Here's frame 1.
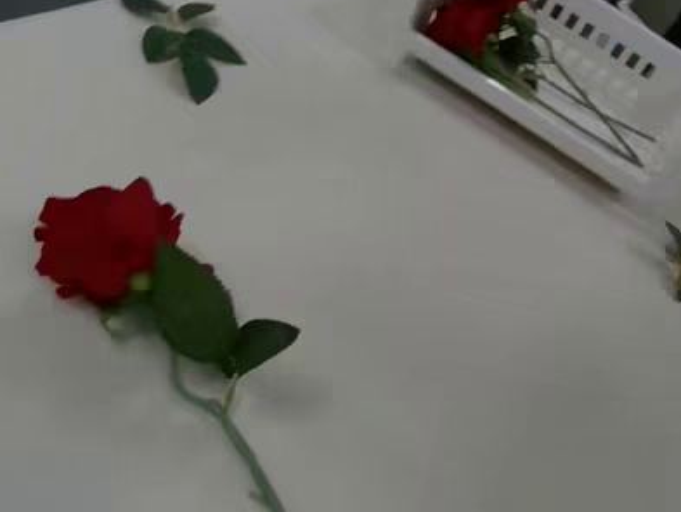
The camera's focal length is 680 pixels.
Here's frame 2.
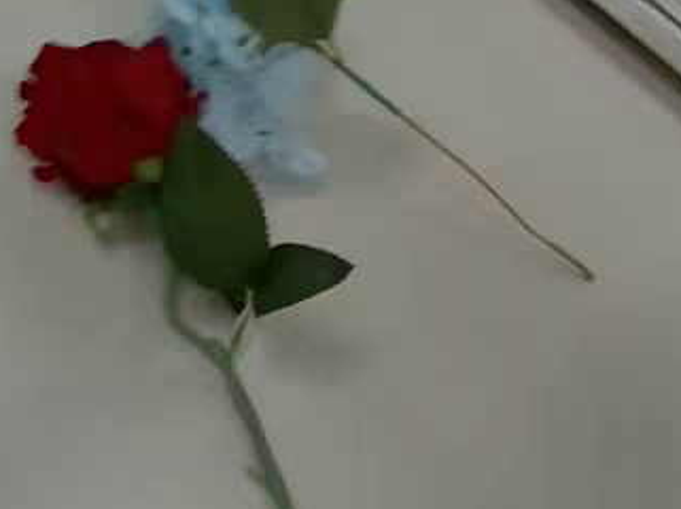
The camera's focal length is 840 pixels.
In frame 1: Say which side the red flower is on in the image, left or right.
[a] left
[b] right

[b] right

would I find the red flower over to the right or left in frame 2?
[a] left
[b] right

[a] left

